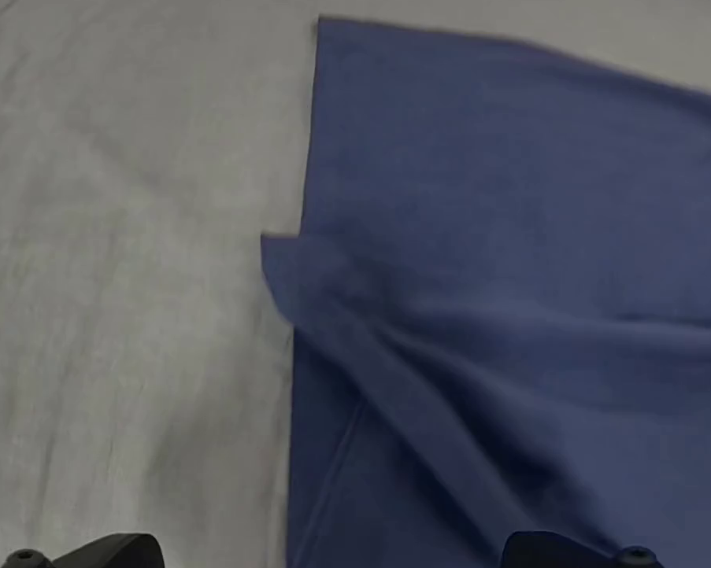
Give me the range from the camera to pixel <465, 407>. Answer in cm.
about 15.8 cm
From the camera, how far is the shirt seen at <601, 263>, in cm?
about 19.7 cm
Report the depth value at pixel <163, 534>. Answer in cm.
about 12.9 cm
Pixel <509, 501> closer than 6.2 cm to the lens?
no
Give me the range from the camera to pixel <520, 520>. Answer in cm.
about 13.5 cm
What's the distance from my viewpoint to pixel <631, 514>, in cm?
about 13.6 cm
